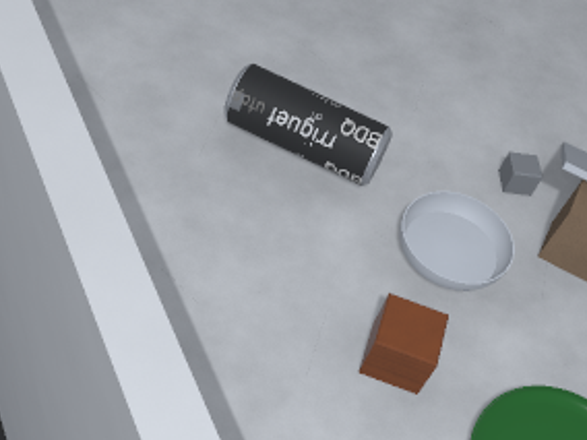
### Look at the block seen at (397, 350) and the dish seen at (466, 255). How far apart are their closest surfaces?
roughly 1.9 inches

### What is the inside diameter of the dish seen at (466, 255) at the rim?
roughly 3.5 inches

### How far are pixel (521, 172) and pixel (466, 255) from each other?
roughly 3.9 inches

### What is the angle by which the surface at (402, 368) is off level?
roughly 90°

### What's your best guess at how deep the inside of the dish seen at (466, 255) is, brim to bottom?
roughly 0.7 inches

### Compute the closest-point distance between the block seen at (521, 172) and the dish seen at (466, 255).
roughly 1.9 inches

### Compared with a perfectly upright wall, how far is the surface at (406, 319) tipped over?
roughly 90°

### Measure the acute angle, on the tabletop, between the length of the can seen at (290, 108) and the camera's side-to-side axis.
roughly 25°

